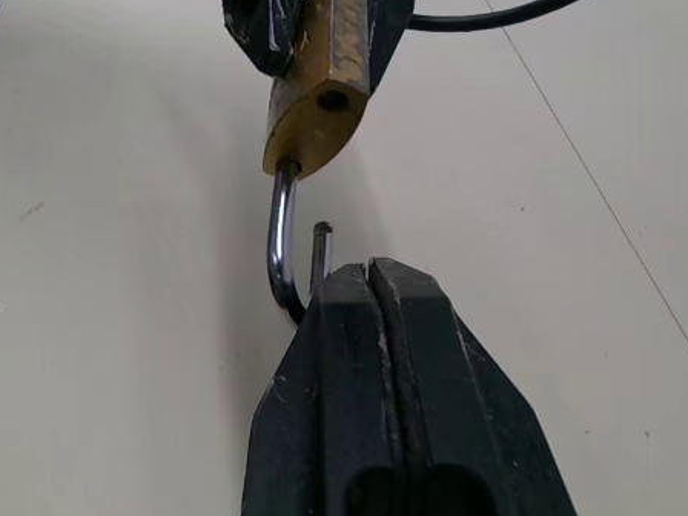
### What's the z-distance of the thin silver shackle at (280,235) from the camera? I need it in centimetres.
11.6

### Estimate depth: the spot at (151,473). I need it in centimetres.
21.2

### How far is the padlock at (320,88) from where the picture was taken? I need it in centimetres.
8.5

